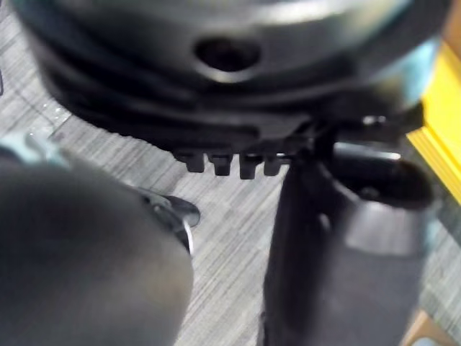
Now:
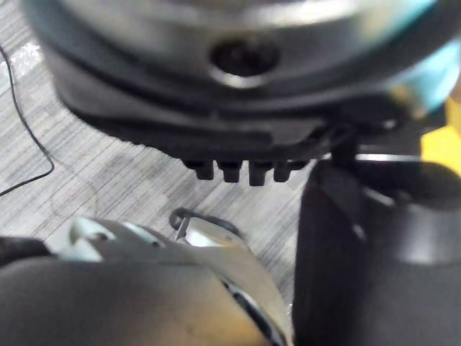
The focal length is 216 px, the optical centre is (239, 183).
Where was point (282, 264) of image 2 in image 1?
hidden
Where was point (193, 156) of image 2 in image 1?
on the gripper
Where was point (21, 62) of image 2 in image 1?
hidden
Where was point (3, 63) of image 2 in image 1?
hidden
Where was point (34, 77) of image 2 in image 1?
hidden
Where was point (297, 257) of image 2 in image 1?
on the gripper
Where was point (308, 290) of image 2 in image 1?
on the gripper
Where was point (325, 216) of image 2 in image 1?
on the gripper
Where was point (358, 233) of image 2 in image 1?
on the gripper
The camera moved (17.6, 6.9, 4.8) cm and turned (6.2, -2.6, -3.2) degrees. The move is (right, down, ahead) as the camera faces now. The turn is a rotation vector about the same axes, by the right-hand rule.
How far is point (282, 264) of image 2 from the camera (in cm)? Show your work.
Same point in image 1: hidden, so can't triangulate
Depth ≈ 67.7 cm
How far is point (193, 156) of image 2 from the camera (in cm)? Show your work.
Same point in image 1: it moves with the camera, so can't triangulate
Depth ≈ 8.5 cm
